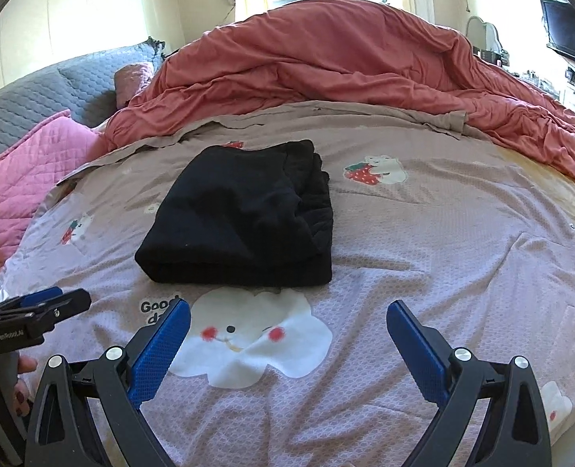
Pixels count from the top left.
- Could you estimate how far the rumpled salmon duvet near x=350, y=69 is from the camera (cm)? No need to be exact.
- It's 55 cm away.
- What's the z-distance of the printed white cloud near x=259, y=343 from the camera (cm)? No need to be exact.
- About 16 cm.
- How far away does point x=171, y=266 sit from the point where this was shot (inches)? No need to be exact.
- 9 in, roughly.
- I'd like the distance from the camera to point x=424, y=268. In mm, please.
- The camera is 197 mm from point x=424, y=268.
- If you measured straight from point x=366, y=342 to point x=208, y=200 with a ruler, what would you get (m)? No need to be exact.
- That's roughly 0.20 m.
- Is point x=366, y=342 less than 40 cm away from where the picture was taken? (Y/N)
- Y
